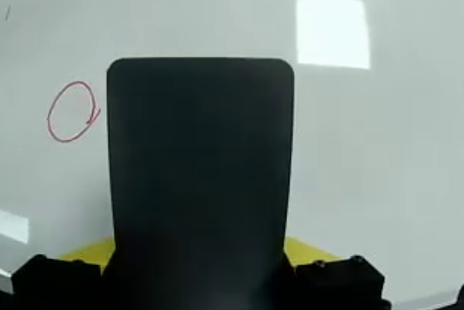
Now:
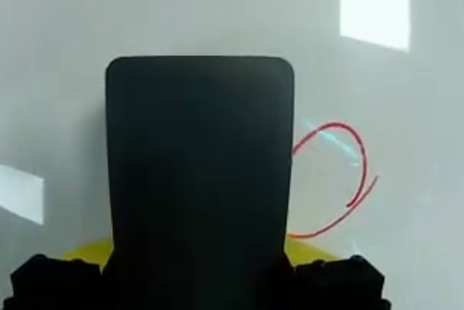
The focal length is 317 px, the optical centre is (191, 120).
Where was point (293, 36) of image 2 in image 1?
[60, 45]
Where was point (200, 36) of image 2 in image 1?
[25, 52]
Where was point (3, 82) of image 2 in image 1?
out of view
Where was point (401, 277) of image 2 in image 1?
hidden
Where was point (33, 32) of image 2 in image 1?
out of view
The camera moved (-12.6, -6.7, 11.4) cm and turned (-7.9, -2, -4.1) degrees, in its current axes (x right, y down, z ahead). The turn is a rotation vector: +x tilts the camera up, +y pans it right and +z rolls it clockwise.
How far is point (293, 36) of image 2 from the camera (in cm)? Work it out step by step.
In image 1: (60, 45)
Lens distortion: too large to triangulate
Depth by eye ≈ 10.8 cm
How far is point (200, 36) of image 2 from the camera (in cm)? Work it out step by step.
In image 1: (25, 52)
Lens distortion: too large to triangulate
Depth by eye ≈ 11.1 cm
